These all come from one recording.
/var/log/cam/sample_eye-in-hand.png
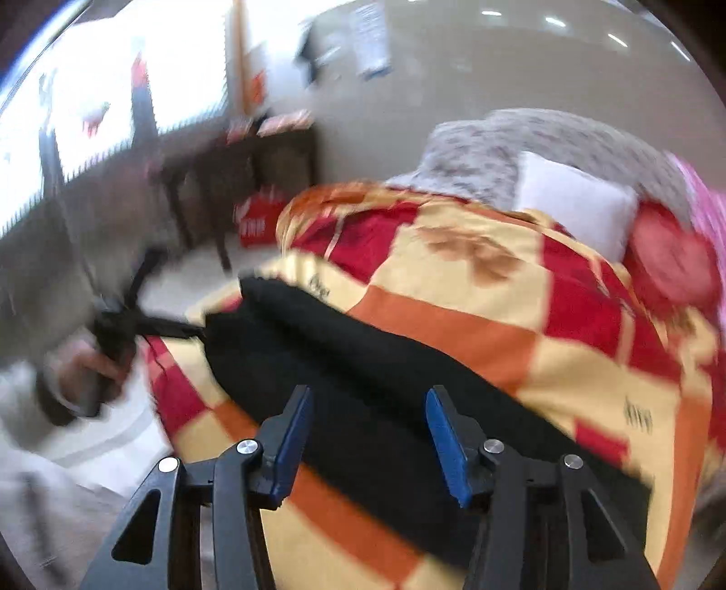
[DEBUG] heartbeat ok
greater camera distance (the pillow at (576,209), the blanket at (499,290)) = pillow
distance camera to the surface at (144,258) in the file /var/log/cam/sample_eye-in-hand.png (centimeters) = 21.1
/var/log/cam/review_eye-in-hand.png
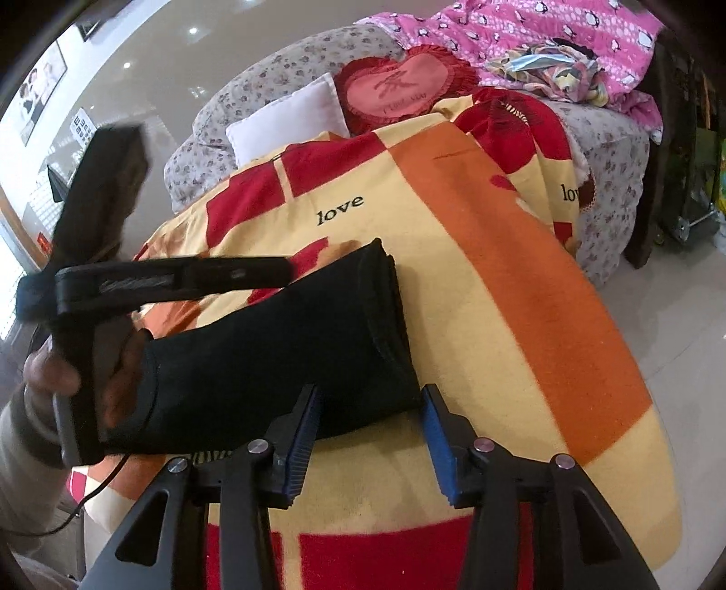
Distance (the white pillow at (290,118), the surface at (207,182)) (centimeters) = 42.3
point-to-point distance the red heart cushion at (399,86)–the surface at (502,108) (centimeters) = 39.4
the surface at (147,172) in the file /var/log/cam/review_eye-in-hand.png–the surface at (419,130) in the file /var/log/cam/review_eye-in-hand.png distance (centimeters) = 28.6
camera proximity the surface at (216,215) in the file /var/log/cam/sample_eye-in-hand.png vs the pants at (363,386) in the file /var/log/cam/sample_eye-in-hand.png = pants at (363,386) in the file /var/log/cam/sample_eye-in-hand.png
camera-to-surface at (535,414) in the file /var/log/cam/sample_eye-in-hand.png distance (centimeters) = 22.1
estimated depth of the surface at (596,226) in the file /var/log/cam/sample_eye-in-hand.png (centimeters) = 55.8
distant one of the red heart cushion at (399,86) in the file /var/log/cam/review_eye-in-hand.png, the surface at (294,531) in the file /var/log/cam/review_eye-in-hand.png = red heart cushion at (399,86) in the file /var/log/cam/review_eye-in-hand.png
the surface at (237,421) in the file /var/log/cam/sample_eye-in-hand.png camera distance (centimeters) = 27.1
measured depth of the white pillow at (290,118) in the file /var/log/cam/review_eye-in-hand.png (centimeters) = 66.2
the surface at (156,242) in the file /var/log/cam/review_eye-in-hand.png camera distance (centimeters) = 38.0
